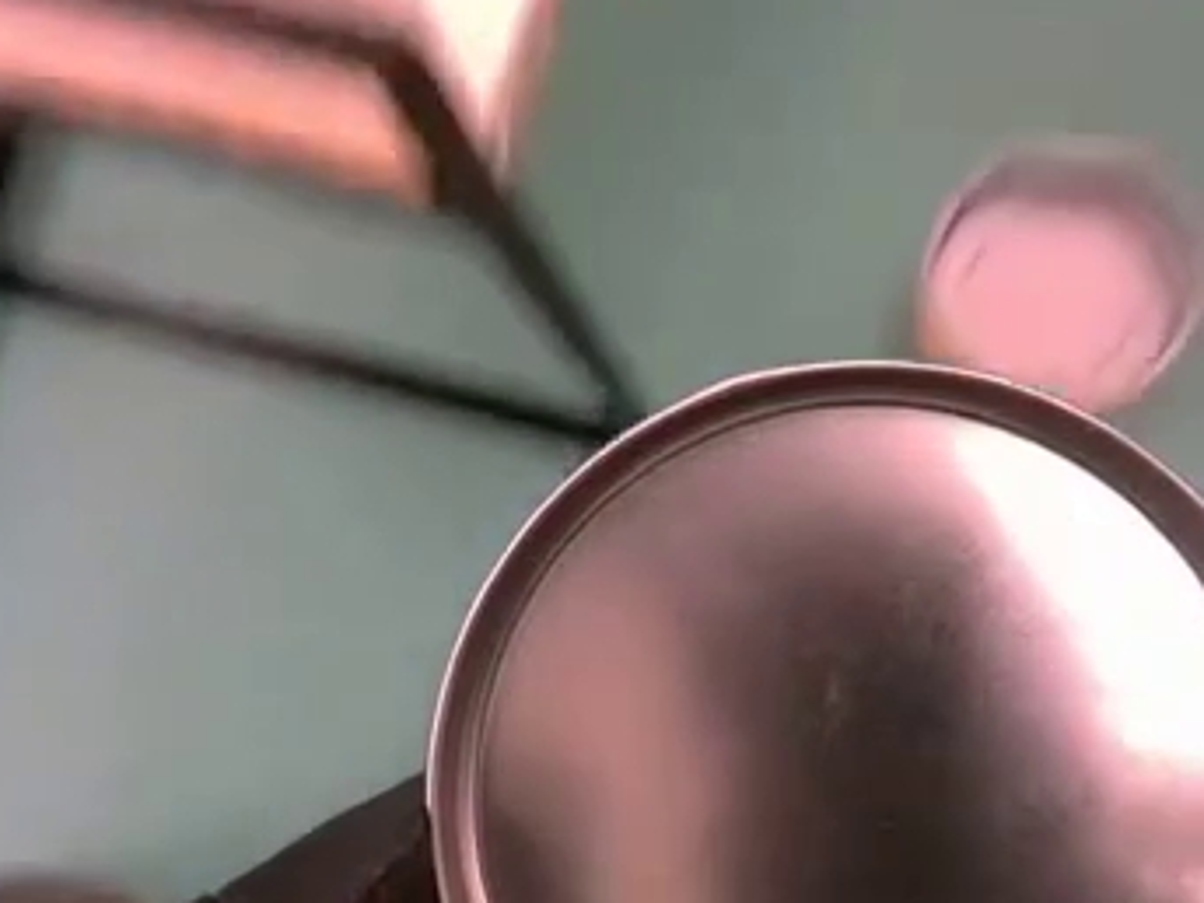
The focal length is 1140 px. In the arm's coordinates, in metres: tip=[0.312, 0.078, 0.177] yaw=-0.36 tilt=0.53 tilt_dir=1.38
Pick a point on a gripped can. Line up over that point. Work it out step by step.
Gripped can: pixel (883, 789)
Going straight down, the gripper lands at: (846, 802)
Error right in the image ≈ 0.004 m
Error up in the image ≈ 0.001 m
Image right, in the arm's axes = (cos(yaw), sin(yaw)) = (cos(-0.36), sin(-0.36)) = (0.936, -0.352)
Image up, in the arm's axes = (-sin(yaw), cos(yaw)) = (0.352, 0.936)
Move = error right × image right + error up × image up = 0.004 × (0.936, -0.352) + 0.001 × (0.352, 0.936) = (0.004, 0.000) m
Goal = tip + move = (0.312, 0.078) + (0.004, 0.000) = (0.316, 0.078) m
Length of the move = √(0.004² + 0.000²) = 0.004 m
Lined up to begin with (within 0.02 m)? 0.004 < 0.02, so yes
